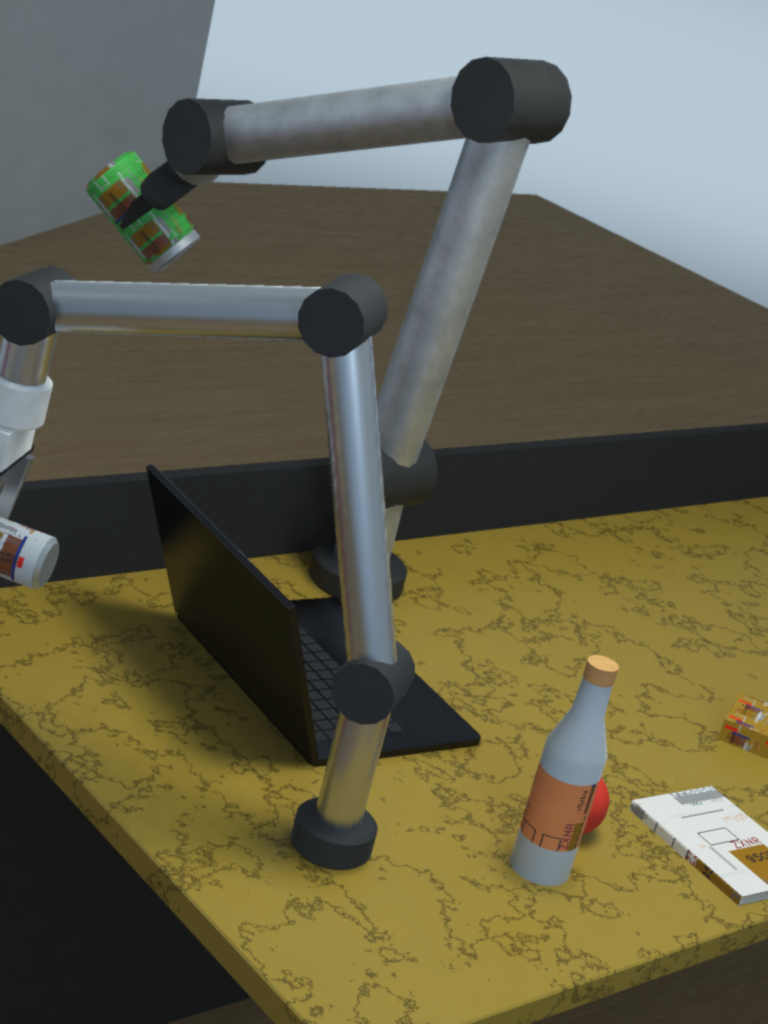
The jar located at (150,229) closer than 300 cm to the lens? -> Yes
Depth reading at the book located at (712,839), in cm? Leave out the unit. -> 194
point (542,389) or point (594,684) nearer to camera -> point (594,684)
Which is farther from the spot the photo was taken from, the bottle located at (566,782) or point (572,406)? -> point (572,406)
If I drew a straight line from the bottle located at (566,782) to the jar located at (150,229), how long would it be, in cm? Leave out the unit. -> 107
Could you estimate how far the laptop located at (271,641) is from the camera, in cm? Leave out the unit. -> 187
